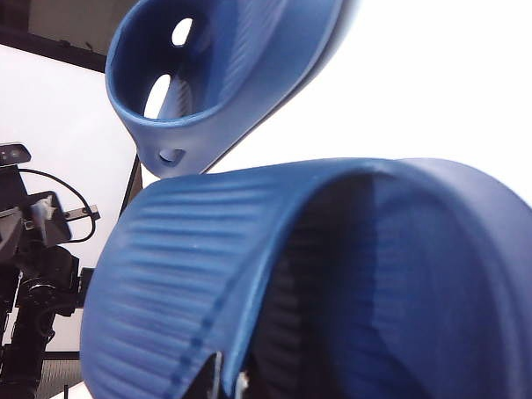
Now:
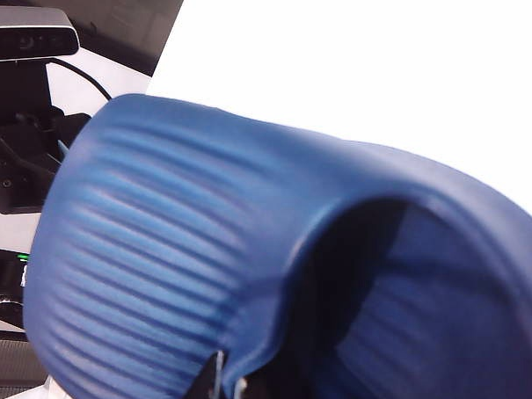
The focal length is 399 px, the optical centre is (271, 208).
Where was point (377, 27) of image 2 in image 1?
out of view
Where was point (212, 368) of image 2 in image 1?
on the gripper
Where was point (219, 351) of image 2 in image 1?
on the gripper
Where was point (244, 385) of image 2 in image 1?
on the gripper
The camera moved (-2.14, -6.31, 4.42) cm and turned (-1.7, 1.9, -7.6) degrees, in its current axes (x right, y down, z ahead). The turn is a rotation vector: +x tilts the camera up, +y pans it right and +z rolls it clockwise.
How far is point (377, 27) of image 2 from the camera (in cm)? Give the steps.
Match in image 1: out of view, so can't triangulate
Depth ≈ 18.9 cm
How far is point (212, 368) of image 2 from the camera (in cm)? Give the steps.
Match in image 1: it moves with the camera, so can't triangulate
Depth ≈ 8.9 cm
